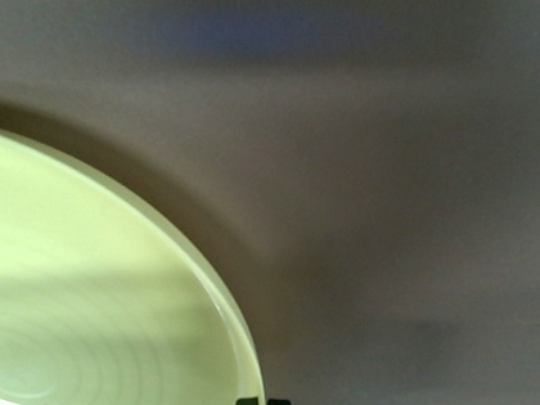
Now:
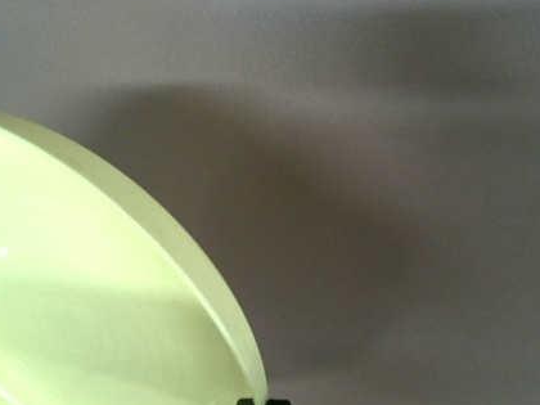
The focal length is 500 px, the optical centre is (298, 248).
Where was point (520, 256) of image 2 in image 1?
[335, 245]
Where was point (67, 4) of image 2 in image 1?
out of view
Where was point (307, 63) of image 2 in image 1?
out of view
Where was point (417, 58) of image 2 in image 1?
out of view
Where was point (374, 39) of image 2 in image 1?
out of view
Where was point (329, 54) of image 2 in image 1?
out of view
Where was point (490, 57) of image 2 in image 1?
out of view
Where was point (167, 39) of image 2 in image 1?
out of view
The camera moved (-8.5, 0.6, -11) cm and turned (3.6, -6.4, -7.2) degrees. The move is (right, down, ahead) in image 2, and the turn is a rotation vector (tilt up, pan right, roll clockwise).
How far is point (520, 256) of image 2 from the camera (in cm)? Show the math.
Match in image 1: (335, 245)
Lens distortion: small
Without the rotation = (335, 245) rotated by (-3.6, 6.4, 7.2) degrees = (390, 285)
Shift in x = 390 − 520 = -130 px
Pixels from centre = 390 − 298 = 92 px
Depth = (focal length × move right − pixels from centre × move ahead) ÷ shift = (500 × (-8.5) − 92 × (-11)) ÷ (-130) = (-4250 − (-1012)) ÷ (-130) = -3238 ÷ (-130) = 24.9 cm
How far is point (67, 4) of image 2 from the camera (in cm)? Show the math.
Match in image 1: out of view, so can't triangulate
Estimated depth ≈ 23.8 cm
